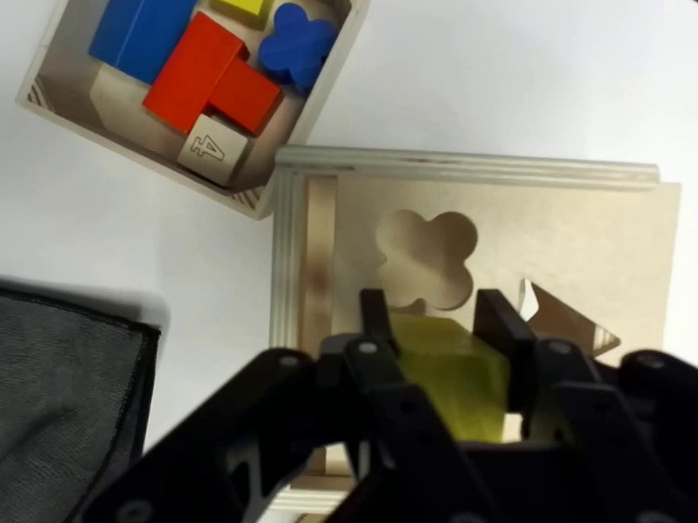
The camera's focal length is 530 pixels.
Prompt: Does the gap between the lens and the surface at (325, 316) exceed 17 inches?
Response: no

Prompt: How far is the surface at (98, 123) from me, looking through this camera? In inches, please.
Response: The photo places the surface at (98, 123) at a depth of 12.3 inches.

Prompt: Depth to the surface at (25, 49), please. In inches, please.
Response: From the viewpoint of this photo, the surface at (25, 49) is 12.3 inches away.

Prompt: Which is at less depth: the surface at (447, 137) or the surface at (342, 319)?
Response: The nearer to the camera, of the surface at (447, 137) and the surface at (342, 319), is the surface at (342, 319).

Prompt: Estimate depth: the surface at (278, 118). In inches, please.
Response: From where the picture was taken, the surface at (278, 118) is about 12.7 inches away.

Prompt: How far are the surface at (342, 319) and the surface at (25, 49) from each other? In inches, please.
Response: The real-world distance between the surface at (342, 319) and the surface at (25, 49) is approximately 10.3 inches.

Prompt: What's the range from the camera to the surface at (254, 258)? In inches, please.
Response: In this image, the depth of the surface at (254, 258) is roughly 13.4 inches.

Prompt: How far is the surface at (98, 123) located from the surface at (325, 316)? In inches, please.
Response: The 3D distance between the surface at (98, 123) and the surface at (325, 316) comes to 7.9 inches.

